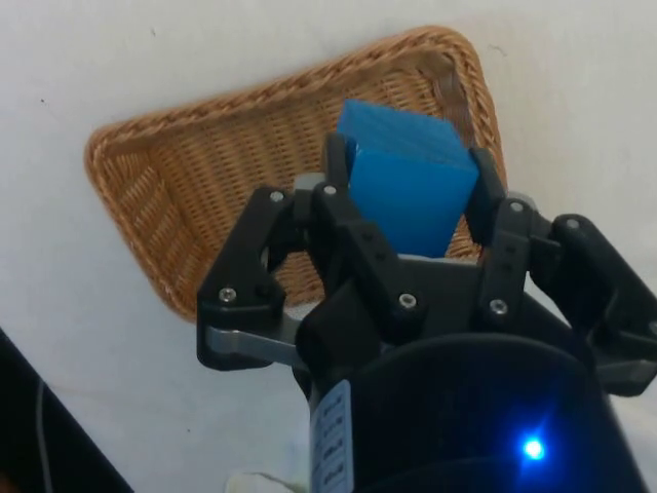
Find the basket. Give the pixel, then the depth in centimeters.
(195, 185), 53 cm
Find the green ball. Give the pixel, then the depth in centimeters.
can't see any green ball
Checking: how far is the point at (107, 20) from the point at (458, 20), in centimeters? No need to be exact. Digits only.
26
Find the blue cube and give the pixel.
(408, 177)
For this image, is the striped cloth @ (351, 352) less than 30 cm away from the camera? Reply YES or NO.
not in view
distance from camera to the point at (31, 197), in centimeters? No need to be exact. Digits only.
56
